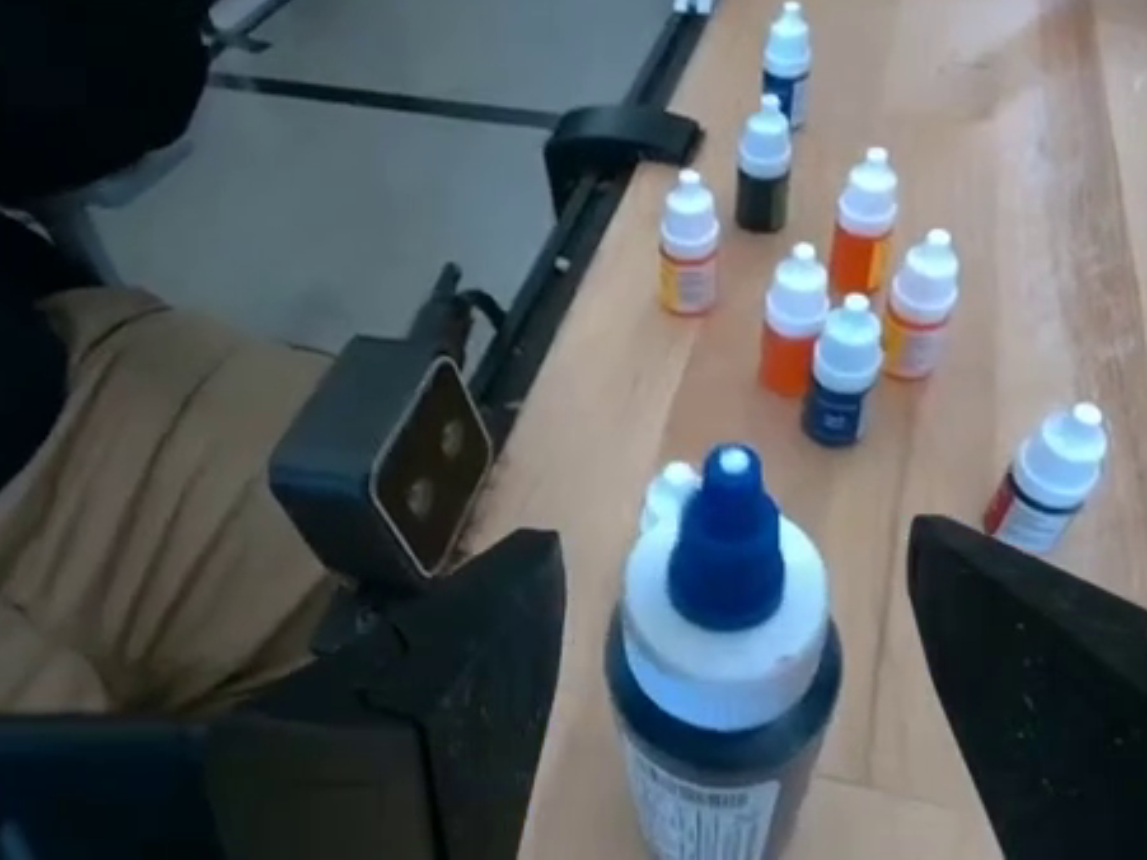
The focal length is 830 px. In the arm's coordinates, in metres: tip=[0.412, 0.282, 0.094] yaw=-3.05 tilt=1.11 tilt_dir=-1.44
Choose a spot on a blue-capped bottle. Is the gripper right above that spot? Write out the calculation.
Blue-capped bottle: pixel (723, 645)
Spot straight below the gripper: (739, 544)
Gap right in the picture ~ -0.003 m
Gap up in the picture ~ -0.014 m
Picture right, in the arm's axes = (cos(yaw), sin(yaw)) = (cos(-3.05), sin(-3.05)) = (-0.996, -0.091)
Picture up, in the arm's axes = (-sin(yaw), cos(yaw)) = (0.091, -0.996)
Move = gap right * picture right + gap up * picture up = -0.003 * (-0.996, -0.091) + (-0.014) * (0.091, -0.996) = (0.002, 0.014) m
Goal = tip + move = (0.412, 0.282) + (0.002, 0.014) = (0.414, 0.296) m
Length of the move = sqrt(0.002**2 + 0.014**2) = 0.014 m
Lined up (within 0.02 m)? 0.014 < 0.02, so yes
